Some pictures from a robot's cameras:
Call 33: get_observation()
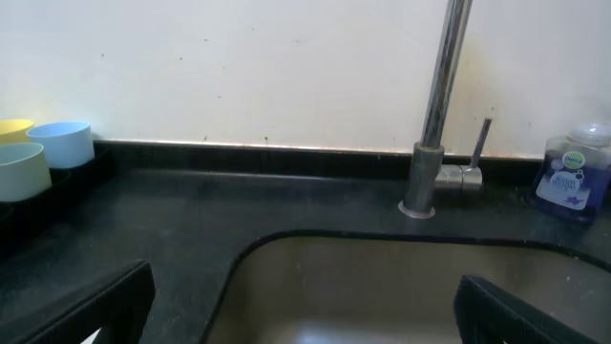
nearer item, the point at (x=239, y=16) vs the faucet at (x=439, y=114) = the faucet at (x=439, y=114)
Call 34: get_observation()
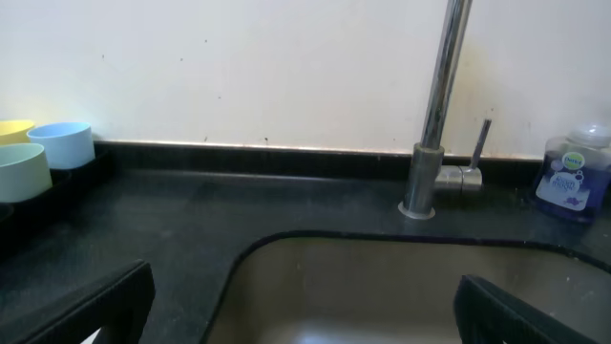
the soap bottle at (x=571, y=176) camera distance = 40.4 cm
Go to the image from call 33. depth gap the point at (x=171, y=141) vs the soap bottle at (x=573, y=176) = 12.5 cm
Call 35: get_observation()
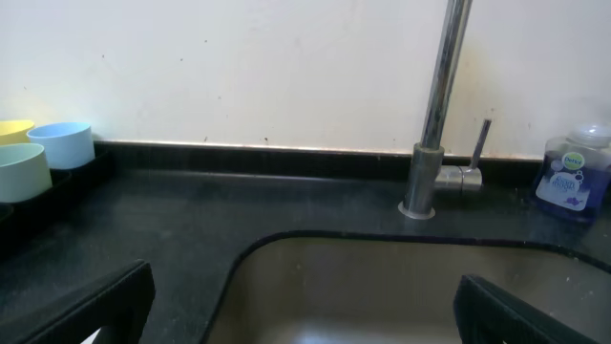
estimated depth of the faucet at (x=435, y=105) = 37.1 cm
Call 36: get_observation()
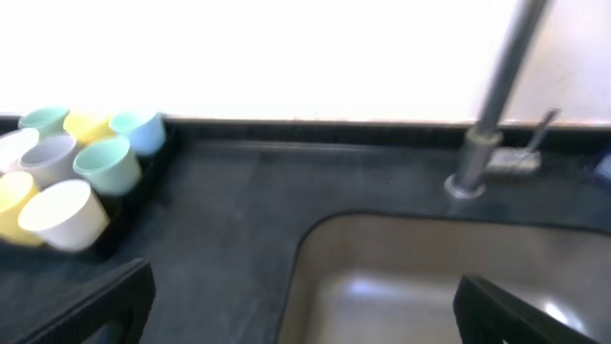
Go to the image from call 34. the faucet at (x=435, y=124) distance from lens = 37.9 cm
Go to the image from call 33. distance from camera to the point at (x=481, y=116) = 47.0 cm
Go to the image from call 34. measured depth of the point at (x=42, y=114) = 53.1 cm
